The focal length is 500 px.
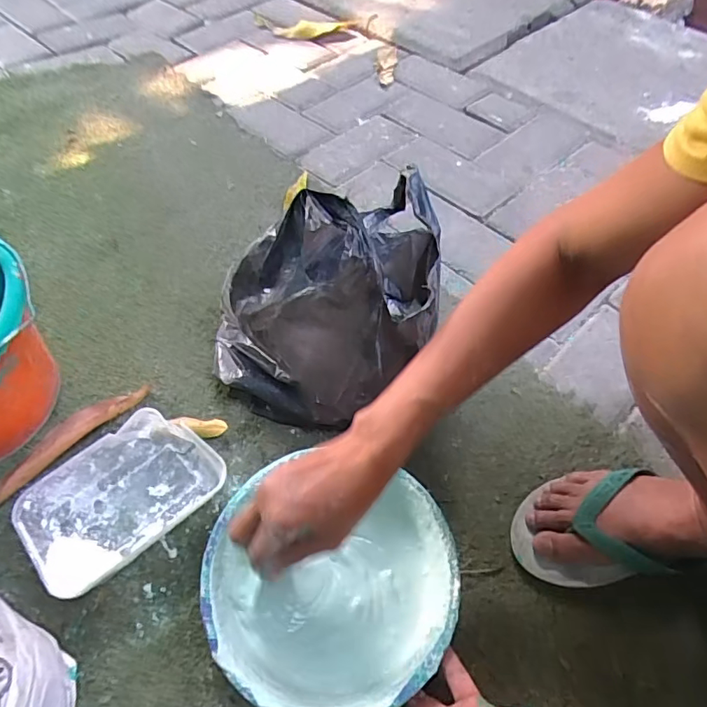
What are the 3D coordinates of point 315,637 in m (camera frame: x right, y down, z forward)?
(-0.031, 0.229, 0.401)

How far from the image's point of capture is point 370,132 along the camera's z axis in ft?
2.889

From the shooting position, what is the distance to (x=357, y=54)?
1.077m

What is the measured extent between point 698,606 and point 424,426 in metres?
0.330

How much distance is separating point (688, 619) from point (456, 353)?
0.344 metres

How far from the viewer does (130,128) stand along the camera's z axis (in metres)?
0.879

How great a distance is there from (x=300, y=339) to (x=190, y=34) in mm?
999

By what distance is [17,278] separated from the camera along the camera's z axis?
440mm

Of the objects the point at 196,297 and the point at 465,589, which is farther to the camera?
the point at 196,297

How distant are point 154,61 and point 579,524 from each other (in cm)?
114.6

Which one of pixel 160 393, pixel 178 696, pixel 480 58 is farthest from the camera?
pixel 480 58

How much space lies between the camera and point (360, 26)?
1.104 m

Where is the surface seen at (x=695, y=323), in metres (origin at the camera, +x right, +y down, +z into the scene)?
(0.125, -0.011, 0.183)

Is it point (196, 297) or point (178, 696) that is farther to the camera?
point (196, 297)

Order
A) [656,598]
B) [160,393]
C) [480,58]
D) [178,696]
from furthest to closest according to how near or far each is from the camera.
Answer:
[480,58] → [160,393] → [656,598] → [178,696]

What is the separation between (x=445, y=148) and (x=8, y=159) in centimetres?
72.4

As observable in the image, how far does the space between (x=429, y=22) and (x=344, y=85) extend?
0.266m

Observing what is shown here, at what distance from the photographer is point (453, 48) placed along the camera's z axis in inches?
40.46

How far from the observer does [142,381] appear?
567 millimetres

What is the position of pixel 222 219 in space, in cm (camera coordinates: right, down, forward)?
(-19.2, -19.7, 73.2)

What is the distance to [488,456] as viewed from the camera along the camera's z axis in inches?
20.90

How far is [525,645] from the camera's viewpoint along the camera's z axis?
433 mm

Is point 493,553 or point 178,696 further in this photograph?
point 493,553
